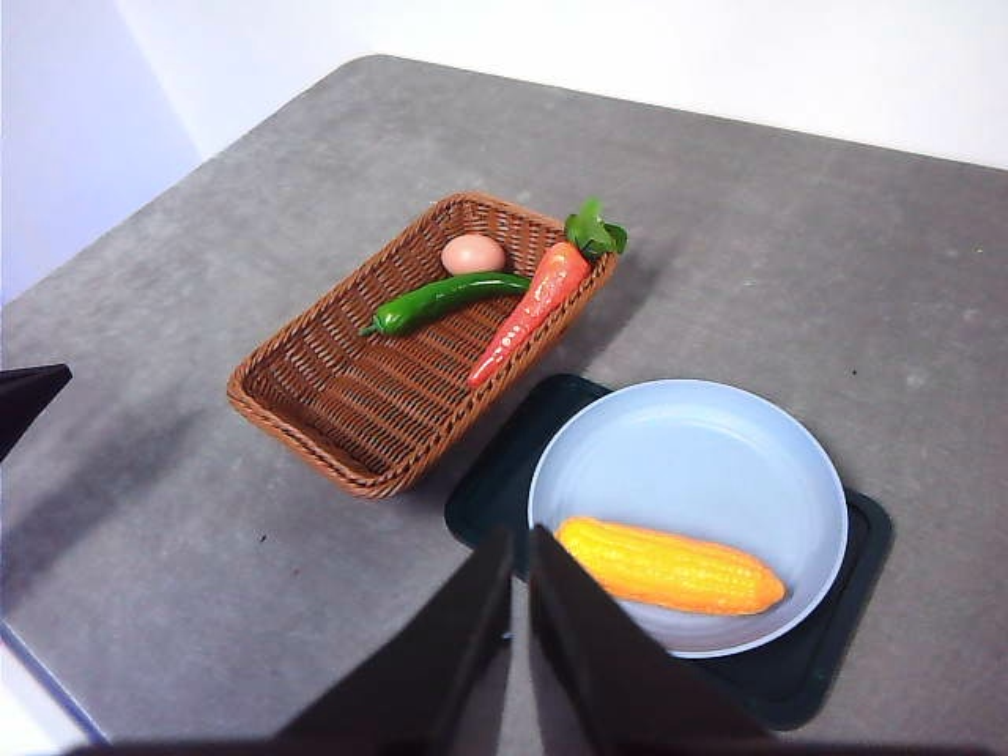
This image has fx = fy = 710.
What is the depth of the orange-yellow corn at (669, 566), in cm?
41.8
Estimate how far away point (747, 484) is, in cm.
48.5
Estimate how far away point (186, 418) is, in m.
0.622
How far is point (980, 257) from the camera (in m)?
0.595
